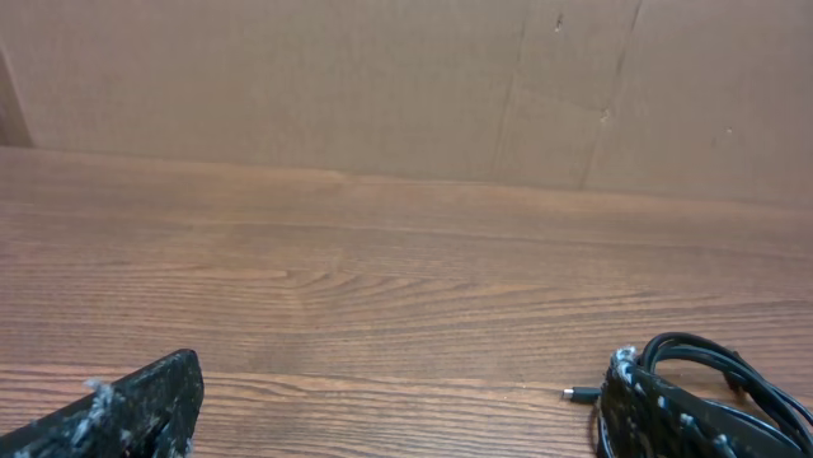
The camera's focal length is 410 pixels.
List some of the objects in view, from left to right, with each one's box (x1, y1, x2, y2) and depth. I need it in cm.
- brown cardboard panel: [0, 0, 528, 178], 56.8 cm
- brown cardboard panel: [494, 0, 640, 187], 55.2 cm
- brown cardboard panel: [587, 0, 813, 205], 58.7 cm

